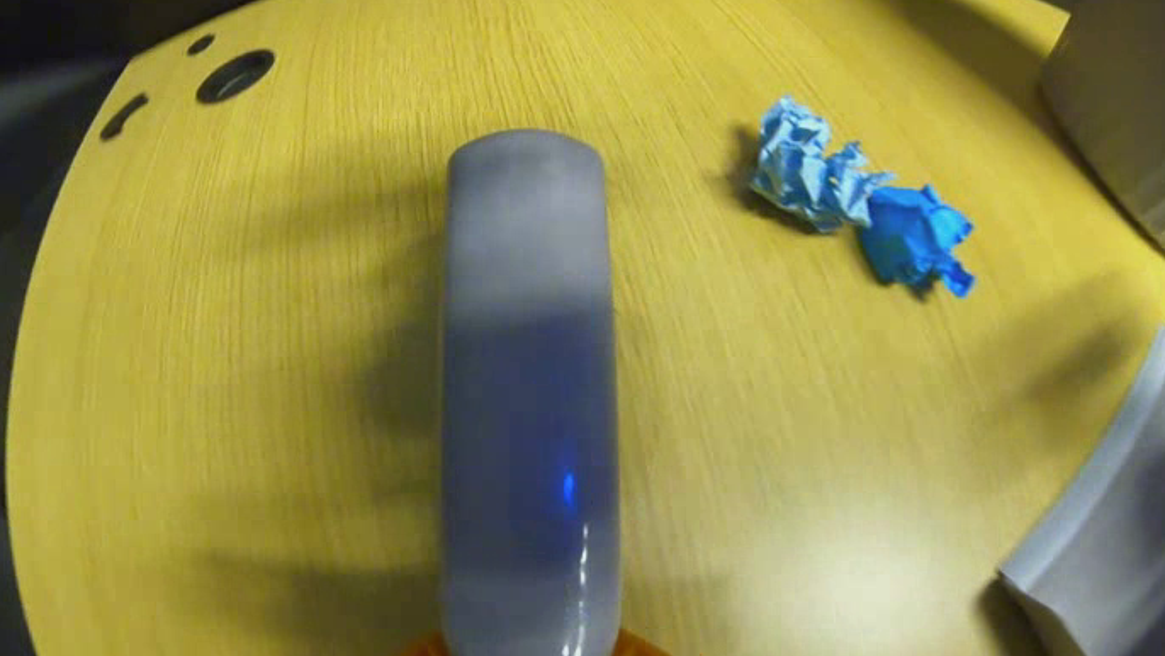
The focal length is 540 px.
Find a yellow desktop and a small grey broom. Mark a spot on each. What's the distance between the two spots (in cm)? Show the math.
Yellow desktop: pixel (265, 439), depth: about 17.5 cm
Small grey broom: pixel (529, 405), depth: about 11.2 cm
Gap in the image plane: about 9.6 cm
Depth gap = 17.5 - 11.2 = 6.3 cm
Total distance = sqrt(gap in the image plane^2 + depth gap^2) = sqrt(9.6^2 + 6.3^2) = 11.5 cm
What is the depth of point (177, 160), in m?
0.215
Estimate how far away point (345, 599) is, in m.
0.160
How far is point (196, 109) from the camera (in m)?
0.225
